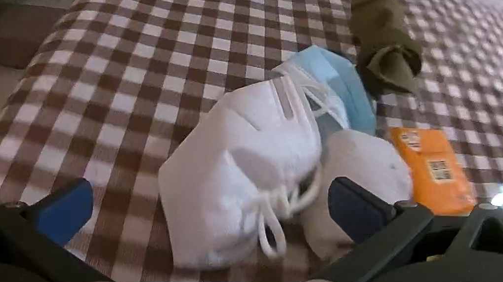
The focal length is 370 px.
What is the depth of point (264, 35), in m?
0.296
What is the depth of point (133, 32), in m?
0.269
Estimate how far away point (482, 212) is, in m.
0.076
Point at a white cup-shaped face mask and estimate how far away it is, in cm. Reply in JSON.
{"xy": [233, 179], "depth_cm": 15.5}
